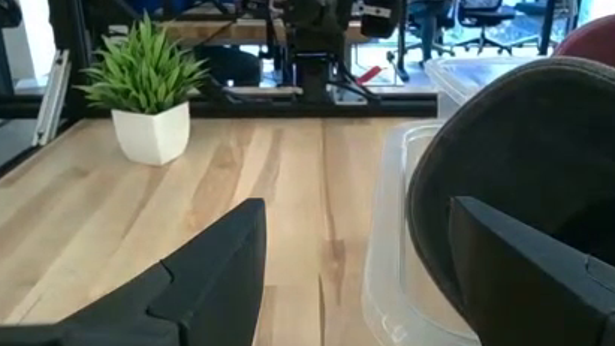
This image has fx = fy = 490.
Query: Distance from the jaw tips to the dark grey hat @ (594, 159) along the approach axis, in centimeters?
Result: Around 7.3 cm to go.
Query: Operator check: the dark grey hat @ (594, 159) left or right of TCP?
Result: The answer is right.
